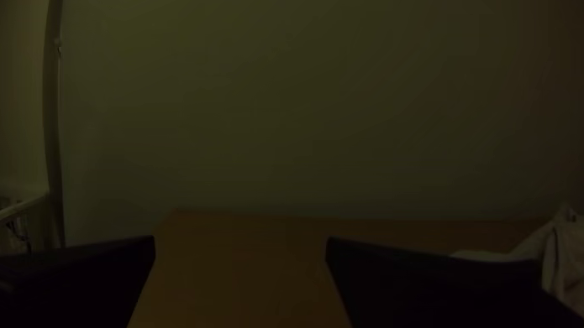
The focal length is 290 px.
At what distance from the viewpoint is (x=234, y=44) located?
53.3 cm

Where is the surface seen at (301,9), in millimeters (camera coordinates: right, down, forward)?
(29, -307, 523)

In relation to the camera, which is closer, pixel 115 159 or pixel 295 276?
pixel 295 276

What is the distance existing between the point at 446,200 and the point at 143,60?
737 mm

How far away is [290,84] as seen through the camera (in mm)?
552

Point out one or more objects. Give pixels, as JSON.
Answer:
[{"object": "t-shirt", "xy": [565, 253]}]

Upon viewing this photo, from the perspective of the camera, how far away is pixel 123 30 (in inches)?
20.38

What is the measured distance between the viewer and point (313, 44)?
536 millimetres

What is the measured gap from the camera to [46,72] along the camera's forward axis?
0.53m

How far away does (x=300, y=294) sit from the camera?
311 millimetres

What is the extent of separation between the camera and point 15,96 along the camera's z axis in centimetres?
52.9

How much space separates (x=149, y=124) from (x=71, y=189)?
300 millimetres

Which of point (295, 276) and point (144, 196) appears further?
point (144, 196)

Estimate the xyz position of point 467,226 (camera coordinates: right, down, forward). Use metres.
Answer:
(0.375, 0.126, 0.519)

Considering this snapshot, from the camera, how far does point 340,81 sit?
1.810 feet

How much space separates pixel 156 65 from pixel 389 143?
0.51 meters

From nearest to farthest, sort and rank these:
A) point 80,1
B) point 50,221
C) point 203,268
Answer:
point 203,268 → point 80,1 → point 50,221

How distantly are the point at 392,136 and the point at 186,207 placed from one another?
46.2 centimetres
